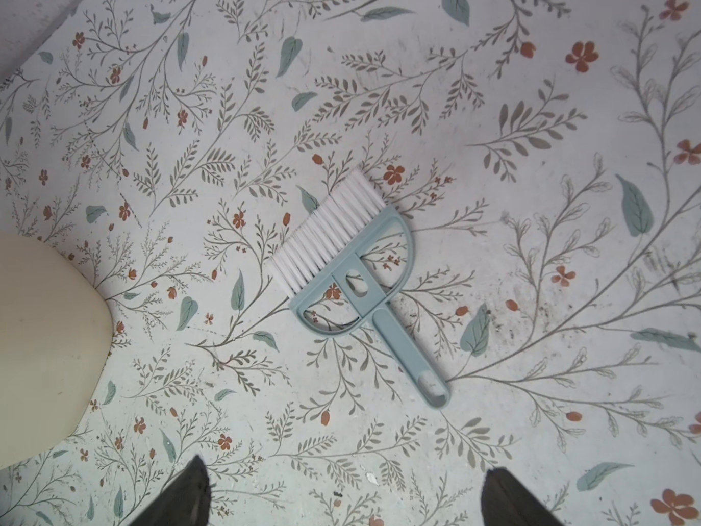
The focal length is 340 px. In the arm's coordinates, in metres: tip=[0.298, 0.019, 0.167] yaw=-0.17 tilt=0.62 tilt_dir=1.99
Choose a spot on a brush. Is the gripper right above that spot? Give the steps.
Brush: at (406, 357)
Going straight down, the gripper lands at: (427, 380)
Error right in the image: about -0.015 m
Error up in the image: about 0.015 m
Image right, in the arm's axes = (cos(yaw), sin(yaw)) = (cos(-0.17), sin(-0.17)) = (0.986, -0.169)
Image up, in the arm's axes = (-sin(yaw), cos(yaw)) = (0.169, 0.986)
Move = error right * image right + error up * image up = -0.015 * (0.986, -0.169) + 0.015 * (0.169, 0.986) = (-0.012, 0.017) m
Target = tip + move = (0.298, 0.019) + (-0.012, 0.017) = (0.286, 0.036) m
Distance to move = sqrt((-0.012)^2 + 0.017^2) = 0.021 m
Lined up (within 0.02 m)? 0.021 >= 0.02, so no
